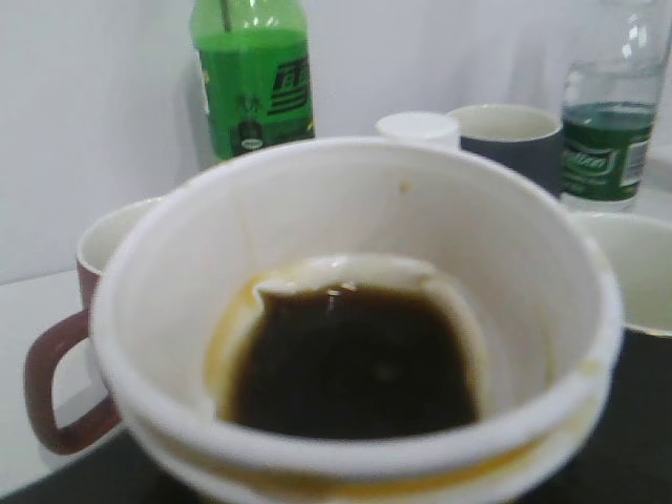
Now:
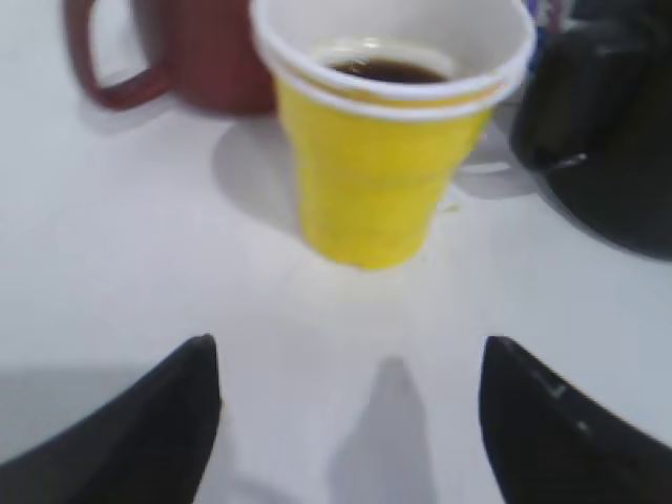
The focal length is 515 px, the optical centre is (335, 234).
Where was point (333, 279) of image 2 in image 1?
out of view
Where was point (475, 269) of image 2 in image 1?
out of view
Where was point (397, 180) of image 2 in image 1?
out of view
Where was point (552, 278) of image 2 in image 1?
out of view
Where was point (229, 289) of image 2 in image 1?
out of view
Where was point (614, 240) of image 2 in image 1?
out of view
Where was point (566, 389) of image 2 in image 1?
on the gripper
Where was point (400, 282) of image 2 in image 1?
out of view
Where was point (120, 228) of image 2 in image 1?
out of view
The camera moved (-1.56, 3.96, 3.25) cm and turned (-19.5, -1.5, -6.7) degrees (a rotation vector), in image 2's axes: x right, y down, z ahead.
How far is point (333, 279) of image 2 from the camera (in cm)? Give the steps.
In image 1: out of view, so can't triangulate
Depth: about 17.5 cm
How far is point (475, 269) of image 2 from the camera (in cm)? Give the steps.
In image 1: out of view, so can't triangulate
Depth: about 17.9 cm
